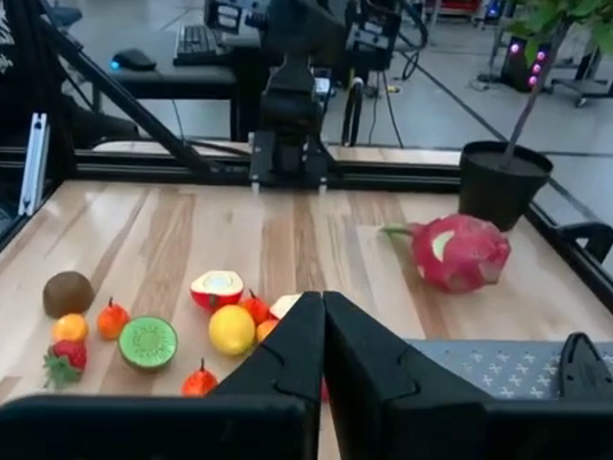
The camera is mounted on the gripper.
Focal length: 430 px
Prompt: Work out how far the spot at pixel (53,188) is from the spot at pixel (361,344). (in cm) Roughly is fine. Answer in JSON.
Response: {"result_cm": 70}

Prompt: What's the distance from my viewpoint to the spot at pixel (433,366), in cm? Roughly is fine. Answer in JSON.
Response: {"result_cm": 7}

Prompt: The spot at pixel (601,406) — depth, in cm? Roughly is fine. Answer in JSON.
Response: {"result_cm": 4}

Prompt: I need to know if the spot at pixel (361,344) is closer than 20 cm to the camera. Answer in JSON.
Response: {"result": true}

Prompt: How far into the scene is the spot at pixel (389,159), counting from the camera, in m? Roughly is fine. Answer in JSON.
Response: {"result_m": 0.82}

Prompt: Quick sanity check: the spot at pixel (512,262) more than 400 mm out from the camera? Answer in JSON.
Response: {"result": true}

